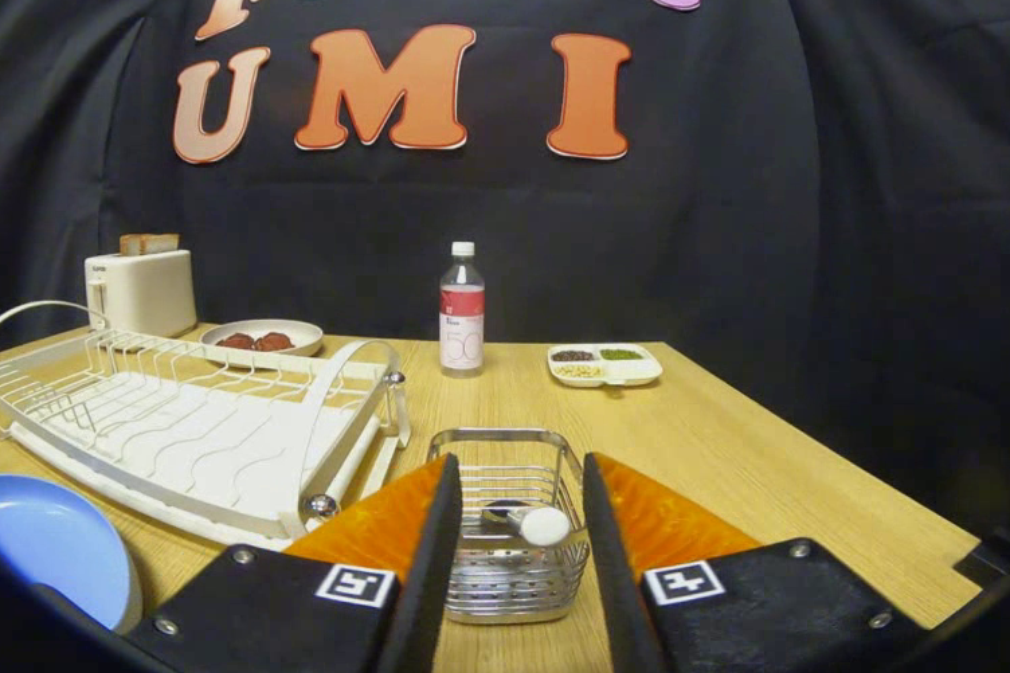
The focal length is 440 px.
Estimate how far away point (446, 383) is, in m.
0.523
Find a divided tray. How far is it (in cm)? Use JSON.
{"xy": [605, 364], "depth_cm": 55.4}
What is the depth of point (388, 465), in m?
0.304
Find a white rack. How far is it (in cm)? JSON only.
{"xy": [184, 426], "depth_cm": 29.9}
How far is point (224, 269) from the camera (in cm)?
77.1
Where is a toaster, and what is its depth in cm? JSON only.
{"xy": [141, 289], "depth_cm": 47.5}
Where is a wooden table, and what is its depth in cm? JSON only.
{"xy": [748, 466], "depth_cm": 31.5}
